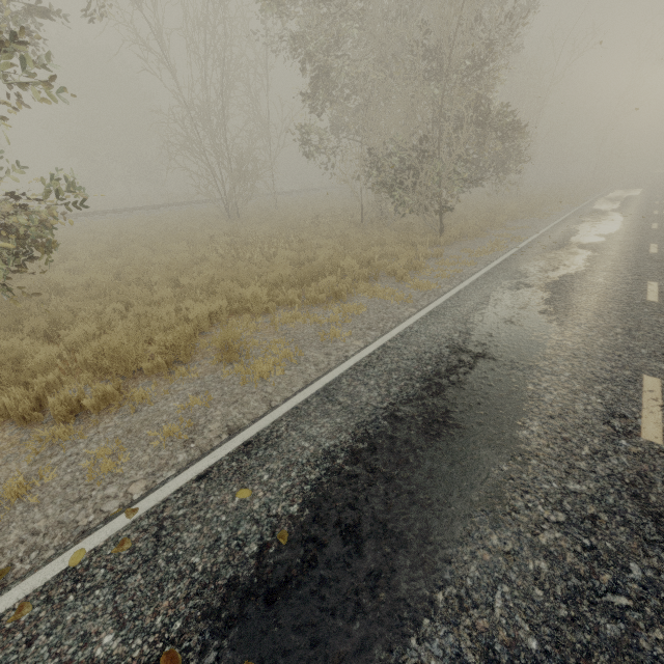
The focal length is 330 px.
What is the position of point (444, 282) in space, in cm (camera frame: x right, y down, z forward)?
(314, -137, 926)

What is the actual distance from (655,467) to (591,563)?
1452 millimetres

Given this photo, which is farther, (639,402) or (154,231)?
(154,231)

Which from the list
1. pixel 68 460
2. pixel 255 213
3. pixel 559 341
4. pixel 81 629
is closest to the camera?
pixel 81 629

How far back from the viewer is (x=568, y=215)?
60.0 ft

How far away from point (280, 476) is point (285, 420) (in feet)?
2.90

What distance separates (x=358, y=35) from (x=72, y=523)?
17.9m

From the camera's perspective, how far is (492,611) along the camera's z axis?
2230 millimetres

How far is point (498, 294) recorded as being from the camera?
7.72m

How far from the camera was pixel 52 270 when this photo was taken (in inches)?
445

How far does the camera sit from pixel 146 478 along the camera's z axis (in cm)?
363

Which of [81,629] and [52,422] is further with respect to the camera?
[52,422]

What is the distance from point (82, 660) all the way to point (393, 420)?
3.18m

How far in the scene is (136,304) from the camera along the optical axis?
8273 millimetres

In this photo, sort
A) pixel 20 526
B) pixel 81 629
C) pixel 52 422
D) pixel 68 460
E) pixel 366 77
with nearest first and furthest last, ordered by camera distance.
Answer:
pixel 81 629, pixel 20 526, pixel 68 460, pixel 52 422, pixel 366 77

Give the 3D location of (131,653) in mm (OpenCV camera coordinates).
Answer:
(-1303, 2084, 2154)

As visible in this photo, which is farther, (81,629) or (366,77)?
(366,77)

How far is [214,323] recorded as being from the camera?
7.62 meters

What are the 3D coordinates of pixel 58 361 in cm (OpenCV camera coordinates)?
(-477, 52, 580)

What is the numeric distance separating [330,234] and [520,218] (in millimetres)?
11537

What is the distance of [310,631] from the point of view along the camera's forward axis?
219 centimetres

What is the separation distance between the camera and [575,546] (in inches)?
102
